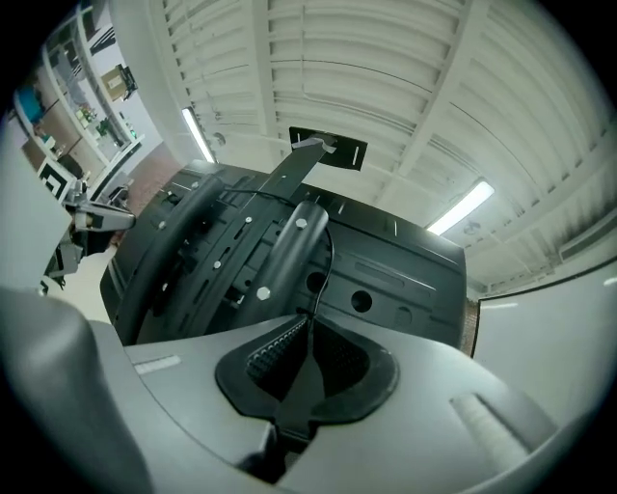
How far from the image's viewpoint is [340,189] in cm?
199.9

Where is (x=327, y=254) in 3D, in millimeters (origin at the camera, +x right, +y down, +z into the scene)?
(29, 17, 217)

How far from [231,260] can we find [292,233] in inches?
4.32

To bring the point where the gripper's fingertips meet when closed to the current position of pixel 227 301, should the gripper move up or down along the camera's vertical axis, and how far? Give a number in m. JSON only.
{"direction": "down", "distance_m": 0.032}

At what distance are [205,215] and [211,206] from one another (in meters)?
0.023

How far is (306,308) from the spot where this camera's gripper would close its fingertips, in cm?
7.9

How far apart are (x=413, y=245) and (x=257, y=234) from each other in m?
0.367

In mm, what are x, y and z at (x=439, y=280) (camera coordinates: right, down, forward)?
(327, 93, 285)

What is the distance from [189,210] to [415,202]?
1961 mm

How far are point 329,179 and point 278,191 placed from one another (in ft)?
6.164

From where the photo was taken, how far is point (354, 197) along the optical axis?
2.012 meters

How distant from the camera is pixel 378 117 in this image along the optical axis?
3.226ft

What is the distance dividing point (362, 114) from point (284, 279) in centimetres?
158.0

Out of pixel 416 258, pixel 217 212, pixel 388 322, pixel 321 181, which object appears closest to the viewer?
pixel 388 322

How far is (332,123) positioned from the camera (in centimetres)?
122.9

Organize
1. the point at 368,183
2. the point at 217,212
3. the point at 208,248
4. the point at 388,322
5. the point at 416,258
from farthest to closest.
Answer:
the point at 368,183 → the point at 416,258 → the point at 217,212 → the point at 208,248 → the point at 388,322

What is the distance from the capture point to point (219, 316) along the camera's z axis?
0.587 ft

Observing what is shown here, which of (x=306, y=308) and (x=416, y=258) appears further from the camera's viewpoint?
(x=416, y=258)

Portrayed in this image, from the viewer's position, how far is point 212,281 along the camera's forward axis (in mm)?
191

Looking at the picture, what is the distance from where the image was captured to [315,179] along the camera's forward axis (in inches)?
79.98

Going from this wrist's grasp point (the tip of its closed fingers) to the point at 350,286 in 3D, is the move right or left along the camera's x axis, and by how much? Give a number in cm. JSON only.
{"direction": "right", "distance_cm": 6.6}

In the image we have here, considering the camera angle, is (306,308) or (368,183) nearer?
(306,308)

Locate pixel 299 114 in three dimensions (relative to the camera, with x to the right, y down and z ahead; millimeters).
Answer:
(-92, -1374, 1252)

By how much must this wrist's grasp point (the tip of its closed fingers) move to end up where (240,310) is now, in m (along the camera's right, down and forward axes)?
(-0.066, 0.020, 0.035)

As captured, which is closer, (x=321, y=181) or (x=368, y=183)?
(x=368, y=183)

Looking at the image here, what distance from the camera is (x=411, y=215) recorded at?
163.7 centimetres

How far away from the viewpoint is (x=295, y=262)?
0.162m
